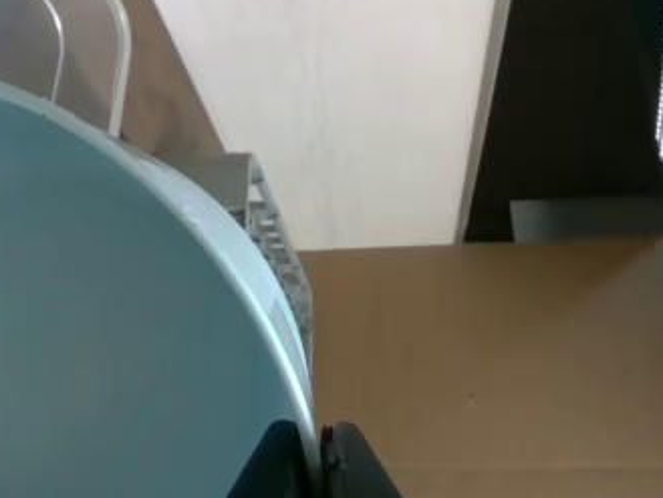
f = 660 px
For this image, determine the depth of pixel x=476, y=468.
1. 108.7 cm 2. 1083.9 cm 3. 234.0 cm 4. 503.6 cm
1
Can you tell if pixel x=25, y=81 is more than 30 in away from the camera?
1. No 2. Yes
1
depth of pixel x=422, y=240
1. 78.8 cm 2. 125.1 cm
2
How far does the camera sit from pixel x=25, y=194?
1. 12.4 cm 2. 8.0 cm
1
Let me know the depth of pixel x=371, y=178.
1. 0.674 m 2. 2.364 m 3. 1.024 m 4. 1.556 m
3
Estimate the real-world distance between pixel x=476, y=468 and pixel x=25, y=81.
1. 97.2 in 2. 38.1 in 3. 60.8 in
2
